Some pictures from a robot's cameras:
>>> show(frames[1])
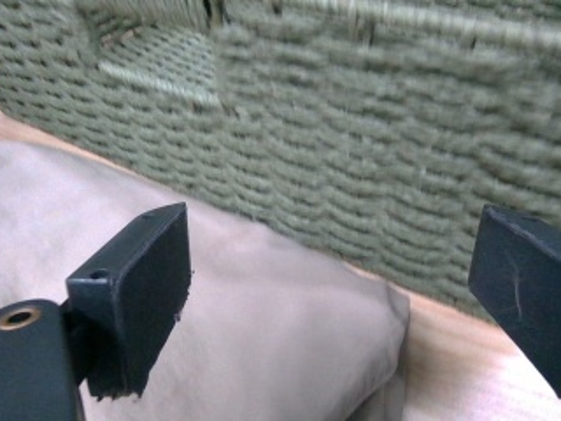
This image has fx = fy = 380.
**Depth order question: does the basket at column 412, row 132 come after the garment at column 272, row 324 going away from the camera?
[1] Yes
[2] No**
[2]

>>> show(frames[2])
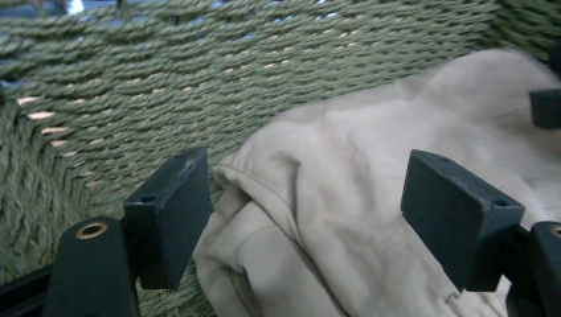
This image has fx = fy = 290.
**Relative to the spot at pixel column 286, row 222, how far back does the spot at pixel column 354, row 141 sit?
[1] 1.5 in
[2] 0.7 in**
[1]

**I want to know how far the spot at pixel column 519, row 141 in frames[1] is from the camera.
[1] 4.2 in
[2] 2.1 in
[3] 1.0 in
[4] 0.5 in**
[1]

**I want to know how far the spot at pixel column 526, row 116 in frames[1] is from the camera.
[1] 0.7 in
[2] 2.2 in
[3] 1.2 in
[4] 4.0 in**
[4]

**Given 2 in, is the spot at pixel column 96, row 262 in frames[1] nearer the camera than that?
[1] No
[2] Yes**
[1]

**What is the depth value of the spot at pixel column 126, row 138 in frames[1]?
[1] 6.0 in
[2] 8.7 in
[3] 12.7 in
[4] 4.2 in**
[2]

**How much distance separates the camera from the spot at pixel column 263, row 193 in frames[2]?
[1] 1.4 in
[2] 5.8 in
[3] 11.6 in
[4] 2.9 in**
[2]

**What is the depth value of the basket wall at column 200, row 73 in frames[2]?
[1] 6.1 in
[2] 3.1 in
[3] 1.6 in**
[1]

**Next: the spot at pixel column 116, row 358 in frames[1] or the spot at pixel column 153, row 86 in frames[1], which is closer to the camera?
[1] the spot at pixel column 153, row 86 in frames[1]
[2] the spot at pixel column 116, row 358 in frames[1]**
[2]

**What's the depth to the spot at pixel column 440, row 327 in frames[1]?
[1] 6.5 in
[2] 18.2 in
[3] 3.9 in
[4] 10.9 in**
[1]

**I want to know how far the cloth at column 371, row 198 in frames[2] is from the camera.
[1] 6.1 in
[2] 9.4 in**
[1]

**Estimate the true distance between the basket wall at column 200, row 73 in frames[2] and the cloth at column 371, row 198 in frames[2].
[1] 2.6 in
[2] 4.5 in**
[2]

